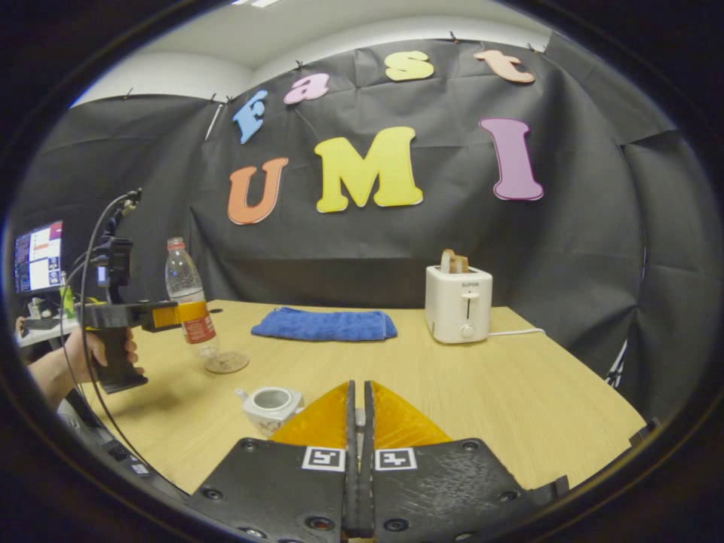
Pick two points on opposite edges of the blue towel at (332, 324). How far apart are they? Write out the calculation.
True size ≈ 35.1 cm
Opposite edges: (261, 322), (395, 327)
Size in the image = √((395 - 261)² + (327 - 322)²) = 134 px
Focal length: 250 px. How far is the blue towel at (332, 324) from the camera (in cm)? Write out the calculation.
Distance = focal length · true size / size in the image = 250 · 35.1 / 134 = 65.5 cm
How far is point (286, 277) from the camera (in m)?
0.939
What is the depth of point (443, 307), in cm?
49.6
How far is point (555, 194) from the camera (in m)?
0.496
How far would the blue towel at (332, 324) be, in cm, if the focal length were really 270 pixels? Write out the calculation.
Distance = focal length · true size / size in the image = 270 · 35.1 / 134 = 70.7 cm
